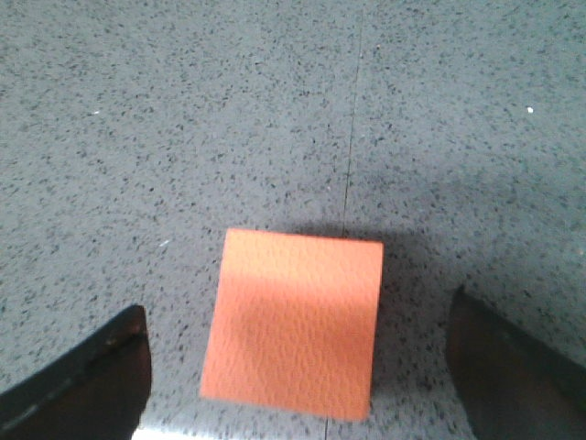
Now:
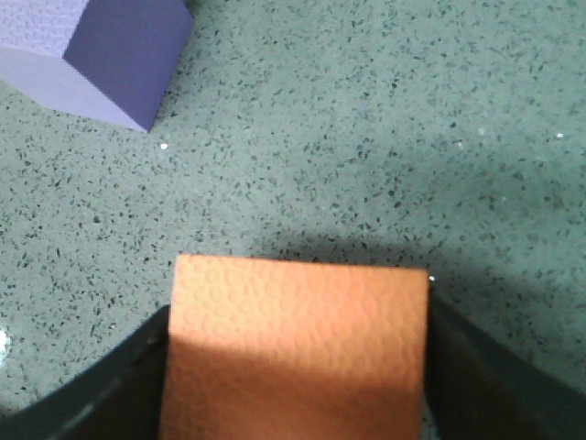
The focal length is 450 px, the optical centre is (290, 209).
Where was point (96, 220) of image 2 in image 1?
out of view
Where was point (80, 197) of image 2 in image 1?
out of view
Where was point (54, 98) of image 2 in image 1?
out of view
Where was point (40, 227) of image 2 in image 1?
out of view
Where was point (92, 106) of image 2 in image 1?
out of view
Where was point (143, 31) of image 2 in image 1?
out of view
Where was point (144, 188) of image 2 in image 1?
out of view
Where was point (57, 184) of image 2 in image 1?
out of view
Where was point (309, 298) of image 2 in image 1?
moved
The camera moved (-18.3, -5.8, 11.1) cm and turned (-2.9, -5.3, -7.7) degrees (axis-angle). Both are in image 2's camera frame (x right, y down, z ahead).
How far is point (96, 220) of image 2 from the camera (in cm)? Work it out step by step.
In image 1: out of view, so can't triangulate
Depth ≈ 19.7 cm
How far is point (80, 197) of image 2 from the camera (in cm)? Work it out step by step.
In image 1: out of view, so can't triangulate
Depth ≈ 20.2 cm
